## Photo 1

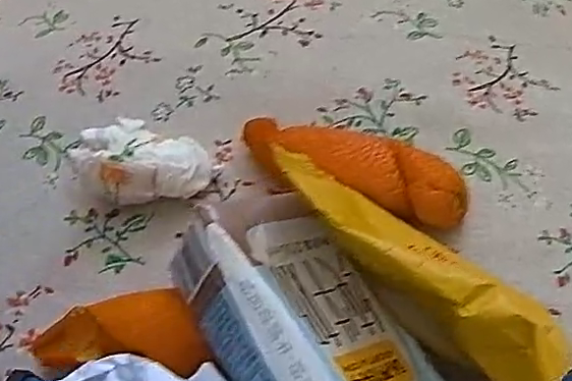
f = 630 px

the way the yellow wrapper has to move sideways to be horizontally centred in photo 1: left.
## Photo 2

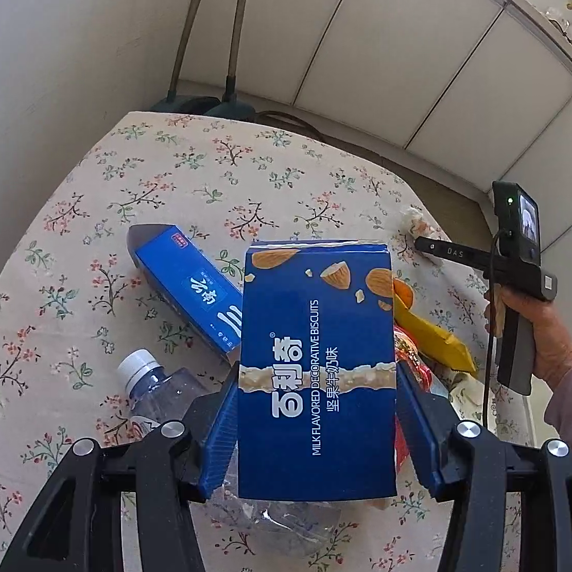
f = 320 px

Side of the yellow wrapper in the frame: right.
